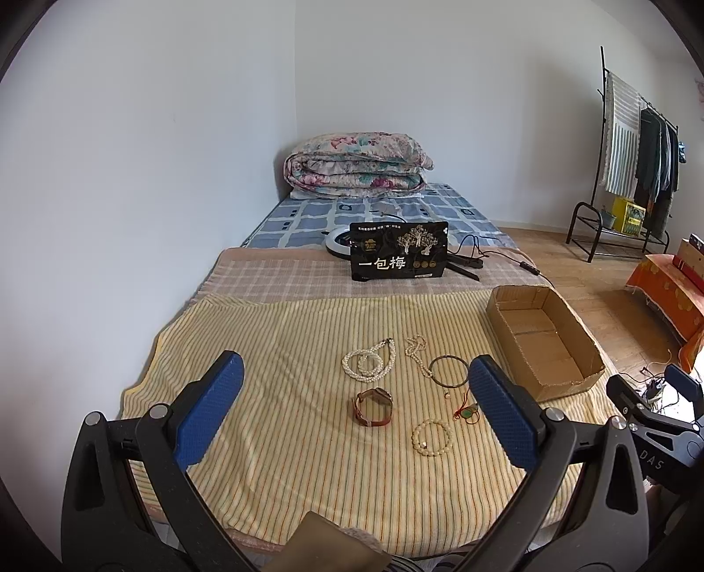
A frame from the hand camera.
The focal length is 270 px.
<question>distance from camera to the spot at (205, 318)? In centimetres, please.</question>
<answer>52.6</answer>
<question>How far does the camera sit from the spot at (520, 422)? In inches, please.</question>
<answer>2.5</answer>
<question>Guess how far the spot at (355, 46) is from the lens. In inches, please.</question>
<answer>49.1</answer>
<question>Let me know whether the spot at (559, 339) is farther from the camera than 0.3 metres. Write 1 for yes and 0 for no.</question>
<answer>1</answer>
